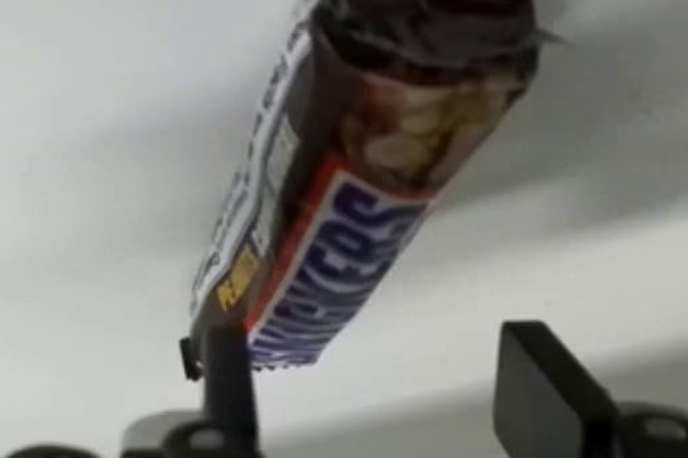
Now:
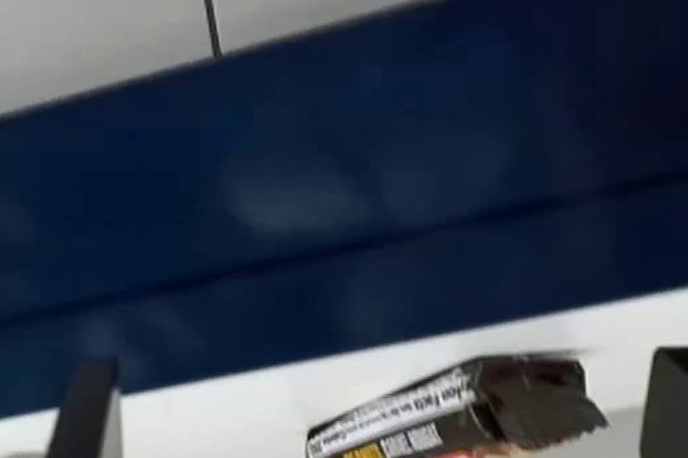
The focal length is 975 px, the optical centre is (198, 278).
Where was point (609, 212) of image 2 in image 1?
out of view
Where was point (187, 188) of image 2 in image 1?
out of view
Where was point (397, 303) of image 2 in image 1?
out of view
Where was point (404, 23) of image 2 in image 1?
out of view
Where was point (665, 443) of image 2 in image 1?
on the gripper
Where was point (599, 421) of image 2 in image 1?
[561, 62]
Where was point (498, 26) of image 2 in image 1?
out of view
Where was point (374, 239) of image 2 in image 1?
out of view
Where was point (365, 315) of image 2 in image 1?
out of view
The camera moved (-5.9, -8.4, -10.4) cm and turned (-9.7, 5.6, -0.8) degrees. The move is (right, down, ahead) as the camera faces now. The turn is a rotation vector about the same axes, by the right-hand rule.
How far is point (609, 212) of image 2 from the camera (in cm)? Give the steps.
Same point in image 1: out of view, so can't triangulate
Depth by eye ≈ 19.3 cm
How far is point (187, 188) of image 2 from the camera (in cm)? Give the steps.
Same point in image 1: out of view, so can't triangulate
Depth by eye ≈ 21.9 cm
